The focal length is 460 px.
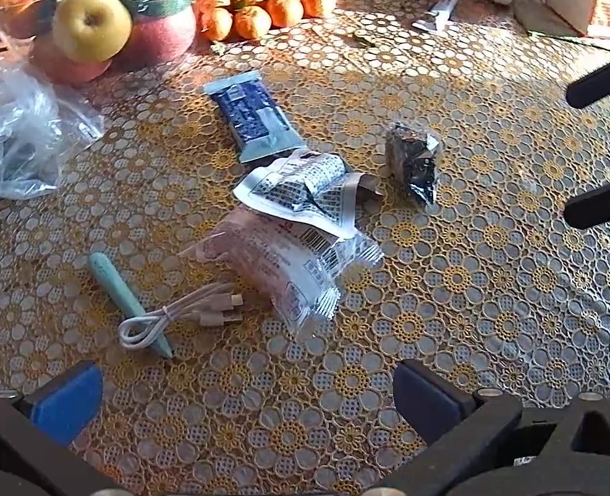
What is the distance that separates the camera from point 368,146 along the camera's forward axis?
35.1cm

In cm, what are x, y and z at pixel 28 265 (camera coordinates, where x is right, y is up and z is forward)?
(-20.0, -1.3, 29.4)

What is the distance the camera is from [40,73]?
32.2cm

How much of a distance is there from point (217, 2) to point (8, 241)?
307 millimetres

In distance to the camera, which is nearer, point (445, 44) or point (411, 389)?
point (411, 389)

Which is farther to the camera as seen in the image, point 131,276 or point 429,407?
point 131,276

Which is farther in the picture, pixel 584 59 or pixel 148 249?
pixel 584 59

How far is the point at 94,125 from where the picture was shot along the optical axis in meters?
0.35

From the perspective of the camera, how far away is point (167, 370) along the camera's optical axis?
25.9cm

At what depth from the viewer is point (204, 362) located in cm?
26.2

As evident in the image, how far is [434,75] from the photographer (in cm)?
40.0

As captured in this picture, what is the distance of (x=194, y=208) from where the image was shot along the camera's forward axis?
1.052 ft

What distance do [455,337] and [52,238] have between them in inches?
11.37

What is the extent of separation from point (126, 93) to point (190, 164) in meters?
0.12

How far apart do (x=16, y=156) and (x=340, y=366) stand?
0.27 m

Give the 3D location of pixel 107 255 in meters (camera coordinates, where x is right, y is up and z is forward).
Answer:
(-0.136, -0.005, 0.300)

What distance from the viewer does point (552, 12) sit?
0.48m

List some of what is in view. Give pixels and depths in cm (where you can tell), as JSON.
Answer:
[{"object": "lace-patterned table", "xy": [470, 337]}, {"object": "coiled white charging cable", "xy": [186, 315]}, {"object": "slim mint-green pen", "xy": [124, 297], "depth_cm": 27.5}, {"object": "white printed pouch", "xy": [303, 192], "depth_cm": 26.3}]
